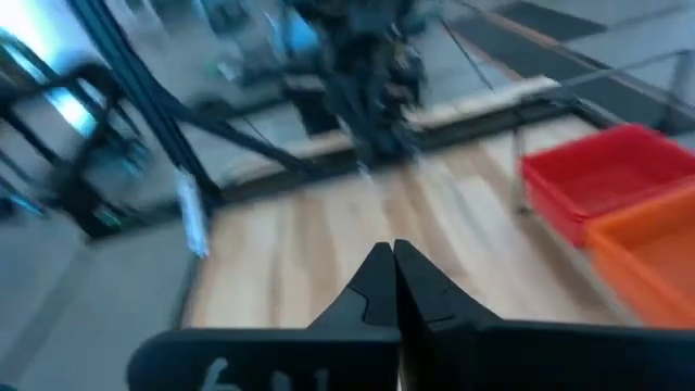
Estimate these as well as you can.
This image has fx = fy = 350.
Which is at a greater distance from the camera, the point at (373, 200) or the point at (526, 290)?
[a] the point at (526, 290)
[b] the point at (373, 200)
=> b
Estimate depth: the point at (656, 231).
[a] 69.2 cm
[b] 135.3 cm
[c] 35.4 cm
[d] 264.6 cm
=> c
Range to the point at (512, 191)?
[a] 5.6 cm
[b] 12.0 cm
[c] 25.8 cm
[d] 55.2 cm
=> d
Compute the depth of the point at (336, 43) in camera coordinates.
[a] 48.1 cm
[b] 114.1 cm
[c] 74.1 cm
=> a
How far away does the point at (30, 73) sit from the point where this was shot?
[a] 173.0 cm
[b] 265.5 cm
[c] 112.7 cm
=> b
